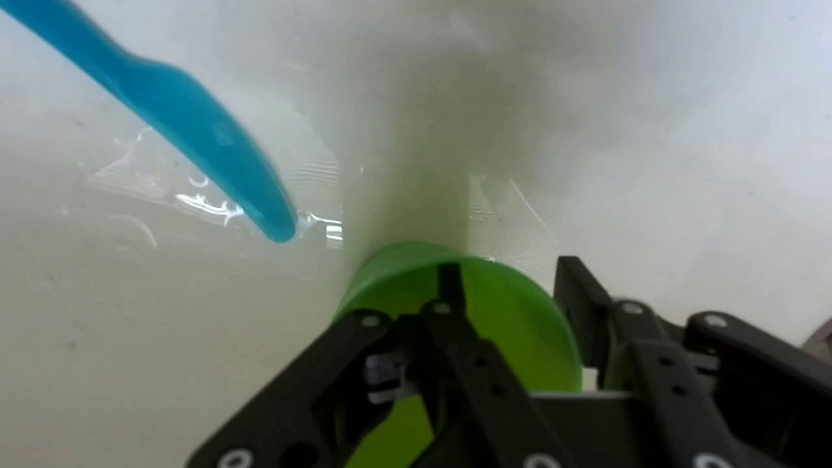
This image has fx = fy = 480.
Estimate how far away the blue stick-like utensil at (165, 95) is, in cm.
16.5
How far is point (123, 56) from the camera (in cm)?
15.9
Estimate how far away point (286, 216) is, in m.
0.190
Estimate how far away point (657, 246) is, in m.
0.219
